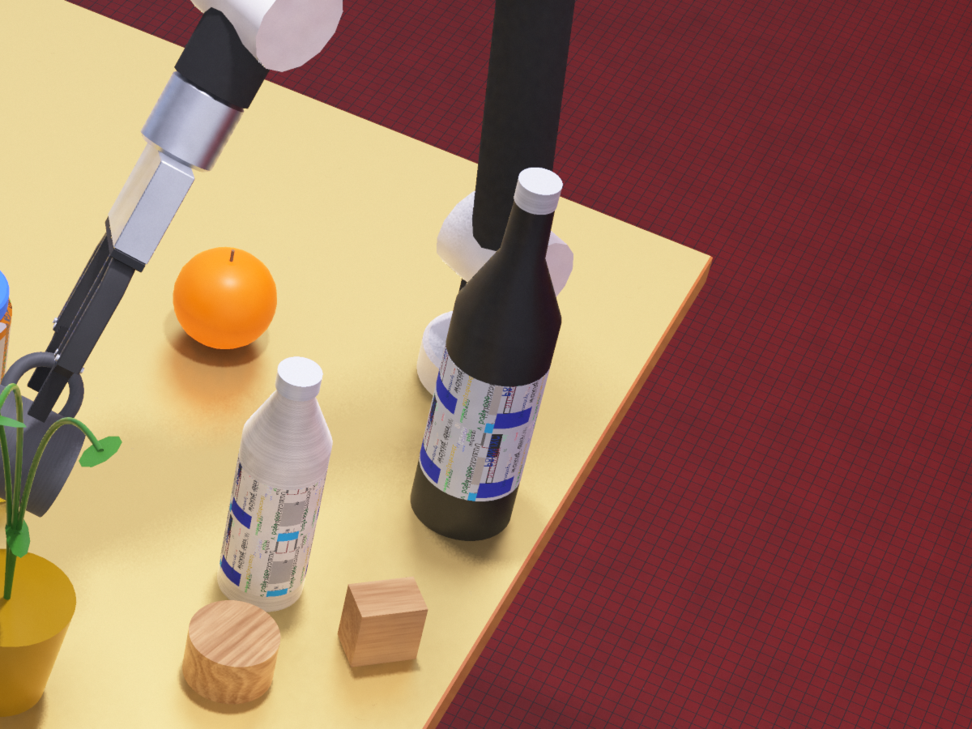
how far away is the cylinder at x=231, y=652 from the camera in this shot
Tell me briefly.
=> The depth of the cylinder at x=231, y=652 is 2.0 m.
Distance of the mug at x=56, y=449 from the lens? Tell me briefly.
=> The distance between the lens and the mug at x=56, y=449 is 1.9 m.
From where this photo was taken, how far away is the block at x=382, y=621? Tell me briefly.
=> The distance from the camera to the block at x=382, y=621 is 2.0 m.
